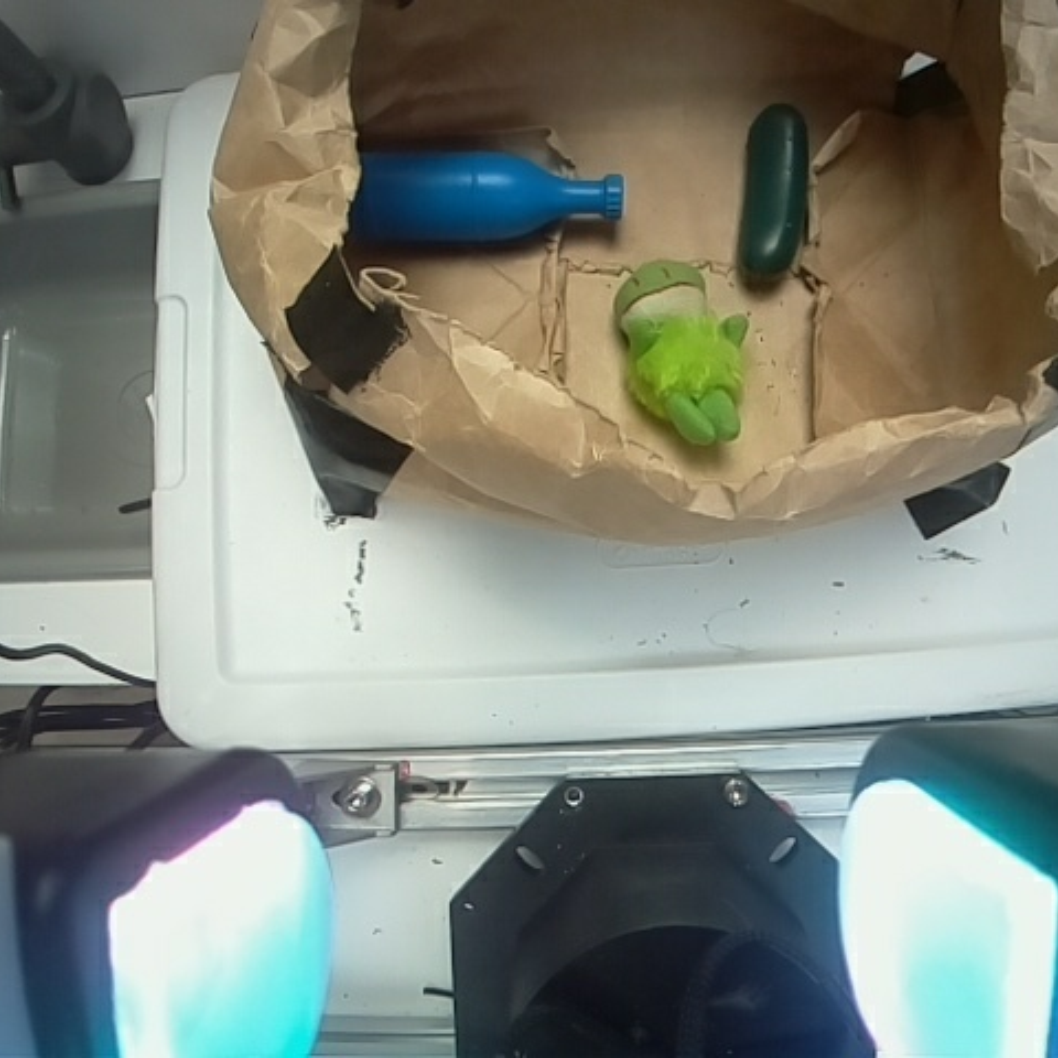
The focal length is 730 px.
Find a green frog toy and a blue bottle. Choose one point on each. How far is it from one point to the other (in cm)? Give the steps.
Green frog toy: pixel (688, 362), depth: about 26.7 cm
Blue bottle: pixel (413, 197), depth: about 27.8 cm
Offset in the image plane: about 12.4 cm
Depth offset = 27.8 - 26.7 = 1.1 cm
Distance = sqrt(offset in the image plane^2 + depth offset^2) = sqrt(12.4^2 + 1.1^2) = 12.4 cm
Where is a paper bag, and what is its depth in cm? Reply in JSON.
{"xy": [937, 329], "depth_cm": 29.4}
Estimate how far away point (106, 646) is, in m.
0.311
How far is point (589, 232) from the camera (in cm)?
30.3
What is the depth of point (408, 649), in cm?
29.0
